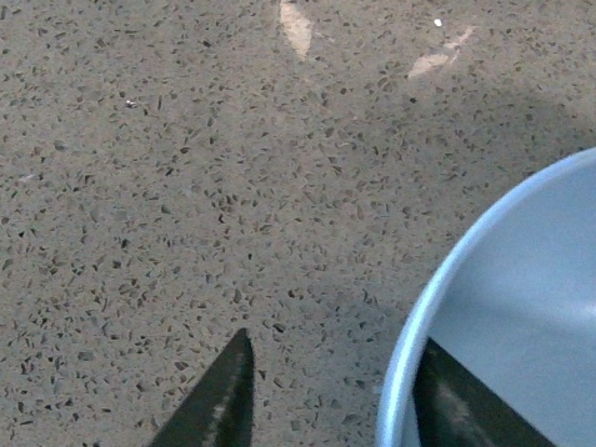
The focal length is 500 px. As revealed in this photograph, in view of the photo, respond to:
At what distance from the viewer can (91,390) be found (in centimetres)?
12.5

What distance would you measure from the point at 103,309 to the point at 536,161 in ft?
0.456

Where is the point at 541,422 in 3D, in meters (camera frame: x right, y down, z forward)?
(0.066, 0.054, 0.136)

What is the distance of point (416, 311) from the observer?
9.0 cm

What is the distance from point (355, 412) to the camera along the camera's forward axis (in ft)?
0.432

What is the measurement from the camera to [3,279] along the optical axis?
0.429ft

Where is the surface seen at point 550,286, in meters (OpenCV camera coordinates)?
(0.064, 0.016, 0.129)

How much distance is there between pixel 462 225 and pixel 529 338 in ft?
0.122

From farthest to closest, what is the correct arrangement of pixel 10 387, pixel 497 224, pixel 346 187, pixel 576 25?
pixel 576 25 → pixel 346 187 → pixel 10 387 → pixel 497 224

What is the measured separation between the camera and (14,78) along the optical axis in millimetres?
150

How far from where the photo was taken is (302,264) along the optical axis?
0.142 m

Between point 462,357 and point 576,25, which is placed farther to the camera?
point 576,25

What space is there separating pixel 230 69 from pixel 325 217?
57 millimetres

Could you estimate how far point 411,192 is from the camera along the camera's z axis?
0.503 feet

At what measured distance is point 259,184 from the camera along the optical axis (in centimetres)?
14.8

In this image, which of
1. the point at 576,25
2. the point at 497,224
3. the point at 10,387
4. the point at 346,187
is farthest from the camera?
the point at 576,25

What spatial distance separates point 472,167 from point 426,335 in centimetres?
8.5

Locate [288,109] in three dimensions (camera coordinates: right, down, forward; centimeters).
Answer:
(-0.3, -3.6, 15.7)

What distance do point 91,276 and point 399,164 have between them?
9.6cm

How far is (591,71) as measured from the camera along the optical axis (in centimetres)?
17.6

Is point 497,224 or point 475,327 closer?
point 497,224

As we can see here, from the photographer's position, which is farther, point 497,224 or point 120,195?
point 120,195

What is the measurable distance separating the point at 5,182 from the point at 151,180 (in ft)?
0.136
